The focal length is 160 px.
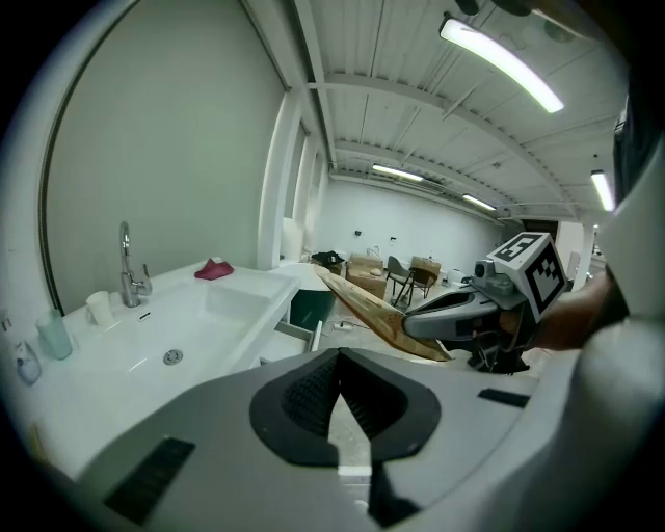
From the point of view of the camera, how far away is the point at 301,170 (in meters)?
2.320

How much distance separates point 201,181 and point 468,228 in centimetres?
646.9

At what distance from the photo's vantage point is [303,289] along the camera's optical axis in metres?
0.943

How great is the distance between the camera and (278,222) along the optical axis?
158.7 centimetres

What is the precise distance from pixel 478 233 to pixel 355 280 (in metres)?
5.356

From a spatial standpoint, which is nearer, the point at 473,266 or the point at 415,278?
the point at 415,278

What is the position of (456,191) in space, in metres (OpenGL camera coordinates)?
(3.541, 2.285, -3.685)

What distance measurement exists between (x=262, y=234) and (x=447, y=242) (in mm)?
5322

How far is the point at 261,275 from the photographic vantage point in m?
0.739

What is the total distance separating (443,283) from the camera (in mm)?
4658

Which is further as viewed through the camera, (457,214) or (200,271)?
(457,214)

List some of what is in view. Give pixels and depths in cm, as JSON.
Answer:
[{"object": "packet", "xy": [369, 309], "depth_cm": 17.9}]

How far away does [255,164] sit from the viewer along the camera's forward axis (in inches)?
45.58

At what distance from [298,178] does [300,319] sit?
227.7 cm

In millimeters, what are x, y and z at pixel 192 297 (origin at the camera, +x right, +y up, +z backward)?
(-573, -115, -491)

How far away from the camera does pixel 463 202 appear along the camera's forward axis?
13.291ft

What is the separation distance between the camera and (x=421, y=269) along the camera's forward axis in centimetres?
261.2

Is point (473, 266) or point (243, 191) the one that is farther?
point (473, 266)
